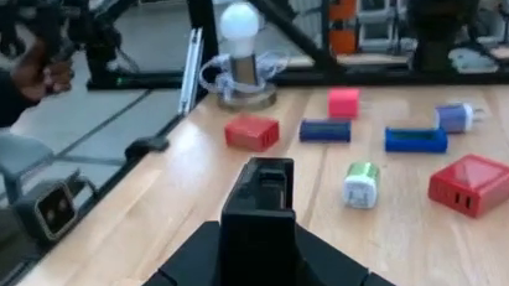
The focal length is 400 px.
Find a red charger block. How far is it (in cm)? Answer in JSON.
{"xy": [473, 185], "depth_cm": 33.3}
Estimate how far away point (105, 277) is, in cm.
33.9
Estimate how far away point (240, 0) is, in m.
0.650
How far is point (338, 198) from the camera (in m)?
0.390
